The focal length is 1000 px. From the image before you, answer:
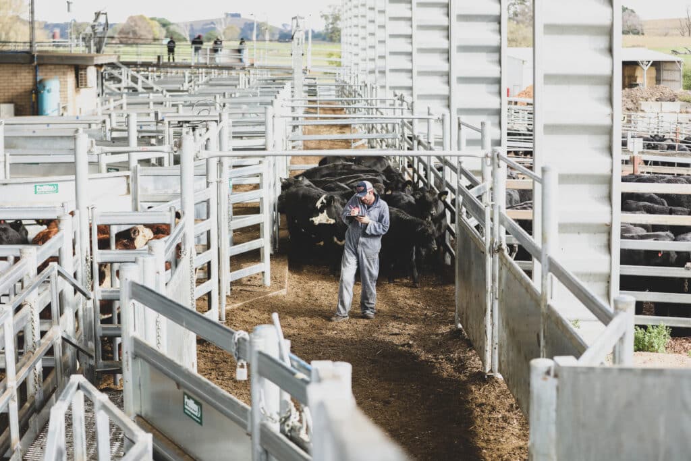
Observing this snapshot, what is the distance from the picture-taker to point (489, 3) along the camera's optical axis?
16.8m

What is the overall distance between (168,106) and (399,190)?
12832mm

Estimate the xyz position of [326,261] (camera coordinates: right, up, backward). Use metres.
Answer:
(-0.26, -0.43, -13.77)

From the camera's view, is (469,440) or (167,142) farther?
(167,142)

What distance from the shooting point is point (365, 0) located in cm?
4206

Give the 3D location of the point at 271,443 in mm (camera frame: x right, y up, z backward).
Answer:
(-273, -785, -3697)

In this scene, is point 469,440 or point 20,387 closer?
point 469,440

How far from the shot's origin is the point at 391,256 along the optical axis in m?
13.0

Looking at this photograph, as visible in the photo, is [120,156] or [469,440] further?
[120,156]

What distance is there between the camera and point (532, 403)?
3070 mm

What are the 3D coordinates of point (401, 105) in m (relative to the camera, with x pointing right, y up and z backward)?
(1.11, 2.46, -19.70)

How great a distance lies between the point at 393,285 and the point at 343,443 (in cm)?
1098

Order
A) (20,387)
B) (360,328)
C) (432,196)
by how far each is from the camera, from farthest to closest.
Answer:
(432,196) > (360,328) > (20,387)

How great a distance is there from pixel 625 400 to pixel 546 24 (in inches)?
246

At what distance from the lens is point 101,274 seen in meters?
10.0

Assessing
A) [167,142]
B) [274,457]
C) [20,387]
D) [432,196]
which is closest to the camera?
[274,457]

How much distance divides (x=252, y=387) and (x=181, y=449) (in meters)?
0.99

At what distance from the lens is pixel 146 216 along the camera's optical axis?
8891 mm

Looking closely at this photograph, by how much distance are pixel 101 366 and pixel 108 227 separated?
7.93 ft

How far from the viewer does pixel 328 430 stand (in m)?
2.06

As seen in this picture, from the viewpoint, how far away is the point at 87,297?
26.7ft

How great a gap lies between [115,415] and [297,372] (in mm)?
1468

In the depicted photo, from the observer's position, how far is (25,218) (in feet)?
28.0
